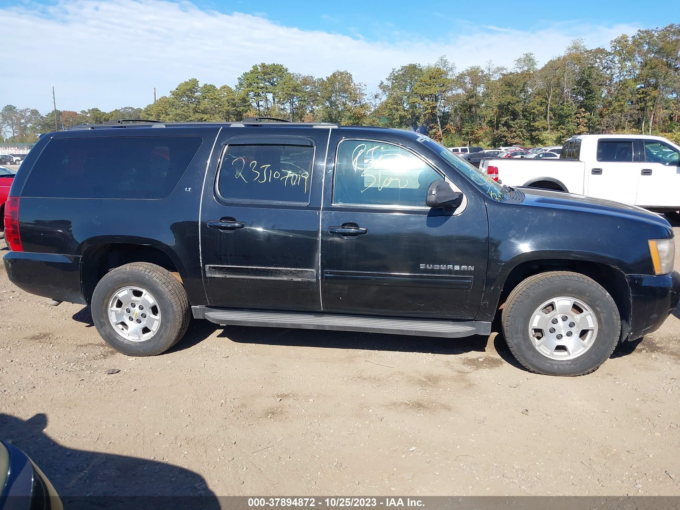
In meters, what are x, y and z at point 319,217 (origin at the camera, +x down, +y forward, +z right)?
(-0.30, 4.20, -0.16)

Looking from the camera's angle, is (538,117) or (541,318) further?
(538,117)

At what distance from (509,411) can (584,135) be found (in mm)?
8838

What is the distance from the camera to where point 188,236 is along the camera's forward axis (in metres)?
4.38

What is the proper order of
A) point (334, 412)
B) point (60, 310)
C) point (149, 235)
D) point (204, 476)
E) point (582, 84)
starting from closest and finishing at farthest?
point (204, 476) < point (334, 412) < point (149, 235) < point (60, 310) < point (582, 84)

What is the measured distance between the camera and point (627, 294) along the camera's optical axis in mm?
4031

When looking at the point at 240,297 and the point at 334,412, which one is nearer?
the point at 334,412

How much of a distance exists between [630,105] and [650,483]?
50.2m

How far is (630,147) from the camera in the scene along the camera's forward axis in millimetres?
10414

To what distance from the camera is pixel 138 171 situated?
4.59 m

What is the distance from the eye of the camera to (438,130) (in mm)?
55500

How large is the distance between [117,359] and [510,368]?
341cm

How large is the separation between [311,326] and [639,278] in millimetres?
2568

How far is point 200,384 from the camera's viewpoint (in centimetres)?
415

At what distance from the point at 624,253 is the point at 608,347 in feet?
2.41

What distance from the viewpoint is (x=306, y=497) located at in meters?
2.83

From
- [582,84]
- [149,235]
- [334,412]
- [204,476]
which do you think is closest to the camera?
[204,476]

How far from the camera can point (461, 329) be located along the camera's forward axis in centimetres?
416

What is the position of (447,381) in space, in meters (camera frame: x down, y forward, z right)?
(1.00, 4.16, 0.85)

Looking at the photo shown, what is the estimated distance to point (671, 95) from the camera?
4569 centimetres

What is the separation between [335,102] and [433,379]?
50708mm

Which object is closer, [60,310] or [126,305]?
[126,305]

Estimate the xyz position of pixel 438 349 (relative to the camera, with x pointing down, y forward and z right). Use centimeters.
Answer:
(87, 481, 90)
